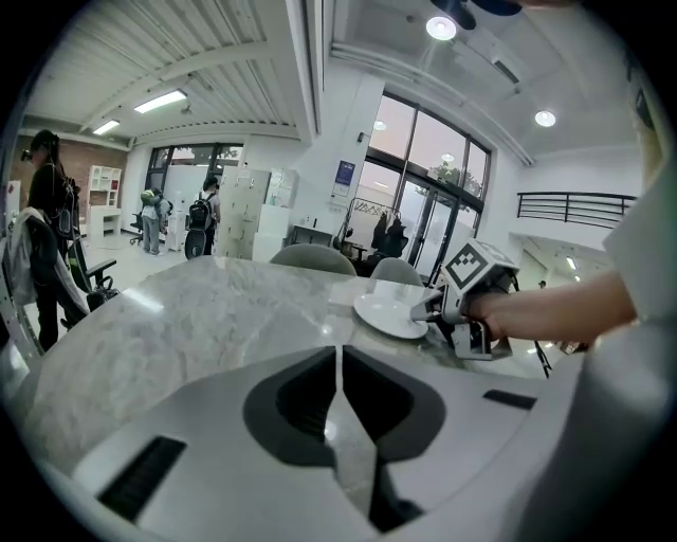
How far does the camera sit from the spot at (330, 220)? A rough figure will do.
~306 cm

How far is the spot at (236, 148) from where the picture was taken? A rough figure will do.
~268 cm

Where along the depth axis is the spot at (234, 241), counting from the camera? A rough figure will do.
~256 cm

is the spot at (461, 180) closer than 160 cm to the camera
no

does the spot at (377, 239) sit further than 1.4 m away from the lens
yes

